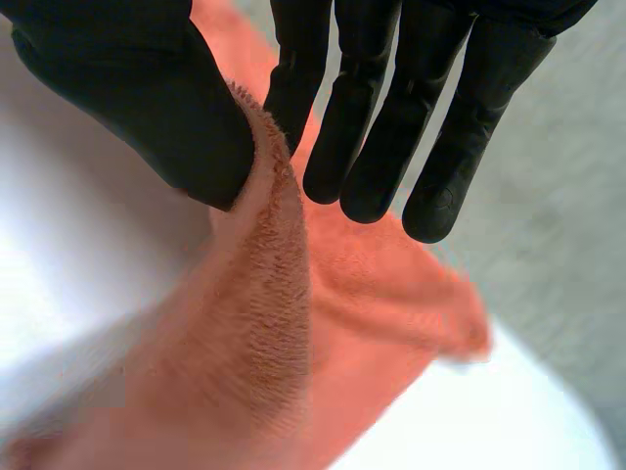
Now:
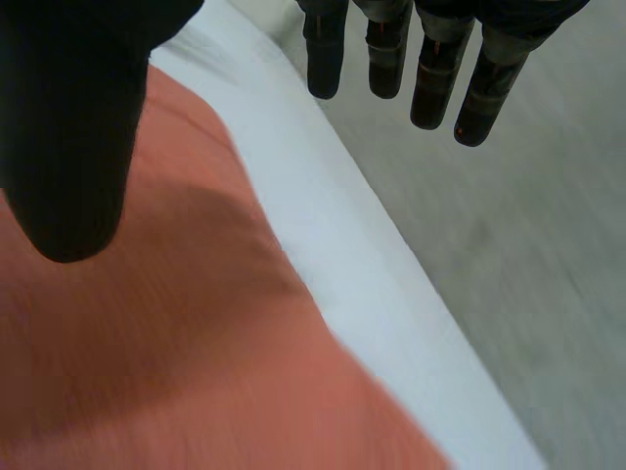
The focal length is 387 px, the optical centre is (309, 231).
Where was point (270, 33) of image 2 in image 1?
out of view
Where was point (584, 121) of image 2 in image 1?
out of view
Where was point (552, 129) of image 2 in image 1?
out of view
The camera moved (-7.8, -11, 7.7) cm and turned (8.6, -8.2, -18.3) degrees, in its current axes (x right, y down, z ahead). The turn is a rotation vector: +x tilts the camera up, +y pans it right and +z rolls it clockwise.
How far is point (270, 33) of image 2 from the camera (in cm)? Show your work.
Match in image 1: out of view, so can't triangulate
Estimated depth ≈ 80.1 cm
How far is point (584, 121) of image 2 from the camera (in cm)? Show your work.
Match in image 1: out of view, so can't triangulate
Estimated depth ≈ 53.3 cm
